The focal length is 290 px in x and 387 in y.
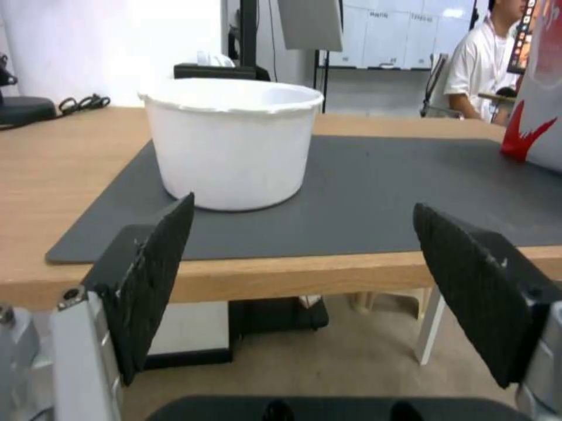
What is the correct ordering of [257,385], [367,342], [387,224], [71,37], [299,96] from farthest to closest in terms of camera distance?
[367,342], [257,385], [71,37], [299,96], [387,224]

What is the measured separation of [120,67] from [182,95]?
1.614ft

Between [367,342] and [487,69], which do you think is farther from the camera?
[487,69]

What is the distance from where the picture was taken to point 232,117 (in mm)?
285

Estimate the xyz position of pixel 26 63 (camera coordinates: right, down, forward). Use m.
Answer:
(-0.681, -0.302, 0.757)

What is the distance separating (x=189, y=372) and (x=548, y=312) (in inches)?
47.65

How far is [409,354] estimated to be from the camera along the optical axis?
4.077 ft

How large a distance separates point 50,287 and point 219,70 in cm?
57.7

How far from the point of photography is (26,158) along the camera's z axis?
449 mm

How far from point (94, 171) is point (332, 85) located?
300.4 centimetres

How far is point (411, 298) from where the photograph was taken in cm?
152.8

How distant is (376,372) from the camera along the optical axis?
1.163 metres

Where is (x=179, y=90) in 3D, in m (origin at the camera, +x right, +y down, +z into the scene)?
(-0.153, -0.140, 0.433)

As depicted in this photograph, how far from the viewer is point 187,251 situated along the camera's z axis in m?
0.276

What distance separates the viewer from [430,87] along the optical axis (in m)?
2.217

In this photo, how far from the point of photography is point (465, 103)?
192.7 centimetres

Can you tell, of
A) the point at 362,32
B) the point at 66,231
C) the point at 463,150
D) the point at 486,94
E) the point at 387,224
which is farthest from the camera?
the point at 362,32

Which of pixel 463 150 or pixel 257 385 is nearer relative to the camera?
pixel 463 150

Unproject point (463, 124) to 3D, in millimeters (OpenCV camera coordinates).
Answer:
(584, -213, 900)

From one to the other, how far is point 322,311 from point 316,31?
4.527 ft

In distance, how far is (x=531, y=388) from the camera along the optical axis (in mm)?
72

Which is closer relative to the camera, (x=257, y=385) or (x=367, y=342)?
(x=257, y=385)

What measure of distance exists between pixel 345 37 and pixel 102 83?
2.553 m
